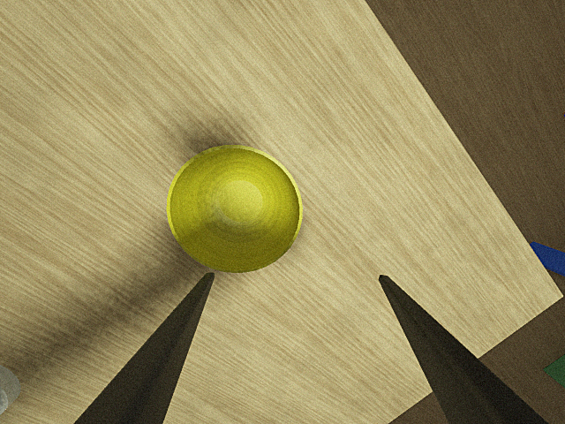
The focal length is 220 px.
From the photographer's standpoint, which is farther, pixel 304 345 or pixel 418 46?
pixel 418 46

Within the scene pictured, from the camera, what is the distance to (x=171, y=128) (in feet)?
0.786

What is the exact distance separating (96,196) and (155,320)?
0.178 metres

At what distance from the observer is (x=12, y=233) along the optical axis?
0.841ft

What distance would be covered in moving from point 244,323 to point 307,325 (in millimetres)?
93

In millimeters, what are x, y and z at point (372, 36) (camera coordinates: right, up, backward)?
(93, 181, -231)

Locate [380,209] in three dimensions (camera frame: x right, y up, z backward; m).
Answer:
(0.126, 0.003, -0.289)

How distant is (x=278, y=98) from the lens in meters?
0.240

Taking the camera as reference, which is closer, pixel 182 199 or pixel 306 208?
pixel 182 199

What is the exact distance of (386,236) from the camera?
0.302 m

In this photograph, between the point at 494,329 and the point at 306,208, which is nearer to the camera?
the point at 306,208

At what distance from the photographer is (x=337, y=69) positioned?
237 mm

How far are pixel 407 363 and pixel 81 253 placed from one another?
1.665ft

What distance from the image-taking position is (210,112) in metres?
0.238

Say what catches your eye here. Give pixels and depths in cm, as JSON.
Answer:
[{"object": "bowl", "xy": [234, 208], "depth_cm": 26.7}]

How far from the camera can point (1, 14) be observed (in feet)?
0.656

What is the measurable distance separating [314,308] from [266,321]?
0.238 ft

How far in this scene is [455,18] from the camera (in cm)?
101.3
